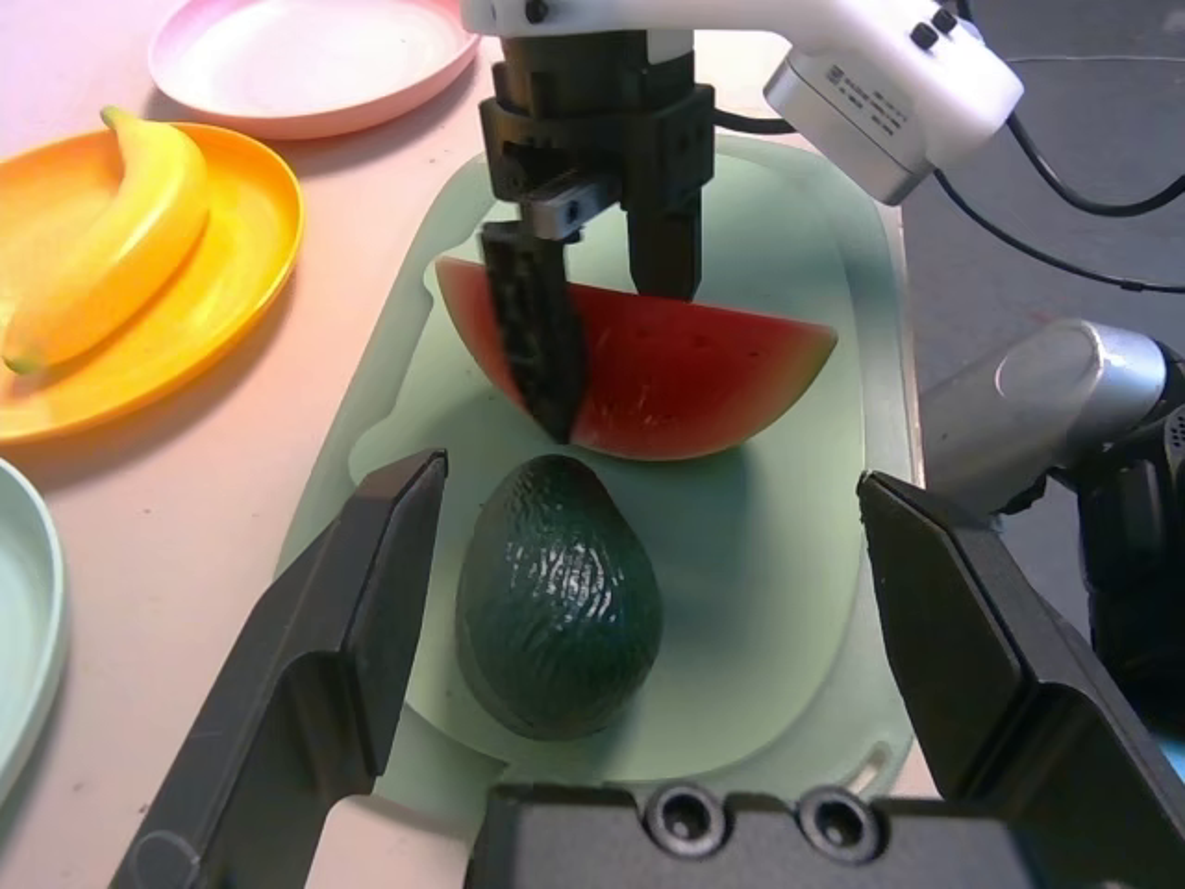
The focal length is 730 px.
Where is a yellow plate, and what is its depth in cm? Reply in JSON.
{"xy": [56, 186], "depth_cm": 36.0}
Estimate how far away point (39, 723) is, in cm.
20.7
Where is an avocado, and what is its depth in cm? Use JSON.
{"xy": [558, 591], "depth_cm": 16.9}
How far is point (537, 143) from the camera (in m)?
0.189
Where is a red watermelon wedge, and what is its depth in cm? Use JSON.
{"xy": [689, 378], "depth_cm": 20.9}
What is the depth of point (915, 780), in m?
0.193
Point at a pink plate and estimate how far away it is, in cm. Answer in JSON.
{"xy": [273, 69], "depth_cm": 42.9}
